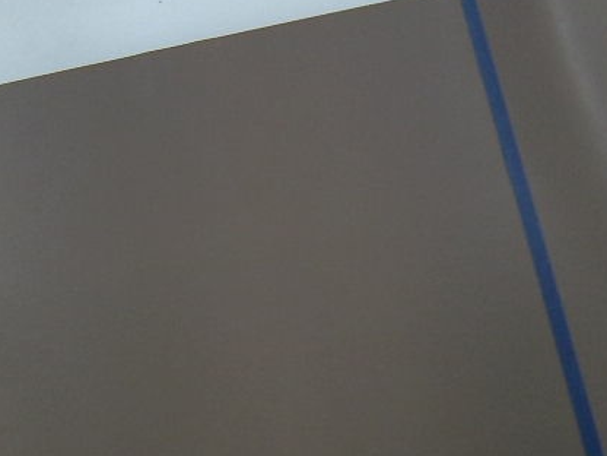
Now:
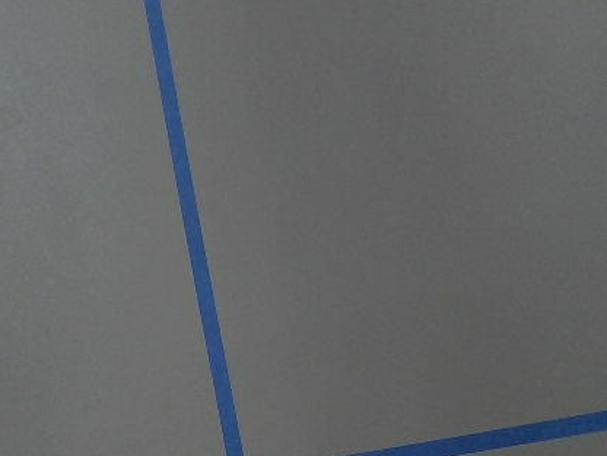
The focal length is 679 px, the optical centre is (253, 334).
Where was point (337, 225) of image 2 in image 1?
[73, 432]
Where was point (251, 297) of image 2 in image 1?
out of view
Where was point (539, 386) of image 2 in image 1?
out of view
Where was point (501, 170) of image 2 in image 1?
[209, 396]
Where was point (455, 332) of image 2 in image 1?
out of view
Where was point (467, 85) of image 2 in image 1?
[189, 321]
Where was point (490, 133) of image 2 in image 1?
[203, 364]
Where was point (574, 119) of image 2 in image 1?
[269, 357]
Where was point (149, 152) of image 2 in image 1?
out of view
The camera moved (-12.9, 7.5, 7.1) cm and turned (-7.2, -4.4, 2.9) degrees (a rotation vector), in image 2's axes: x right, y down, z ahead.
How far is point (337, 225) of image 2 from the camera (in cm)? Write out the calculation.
Match in image 1: (73, 432)
Lens distortion: small
With the camera's turn undone = (73, 432) rotated by (7.2, 4.4, -2.9) degrees = (132, 352)
Parallax in x = 132 - 337 = -205 px
Pixels from centre = 132 - 253 = -121 px
Depth = (focal length * move right - pixels from centre * move ahead) / parallax = (679 * (-12.9) - (-121) * 7.1) / (-205) = (-8759.1 - (-859.1)) / (-205) = -7900 / (-205) = 38.5 cm
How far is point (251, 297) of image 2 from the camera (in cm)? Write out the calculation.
Match in image 1: out of view, so can't triangulate
Estimated depth: about 39.6 cm
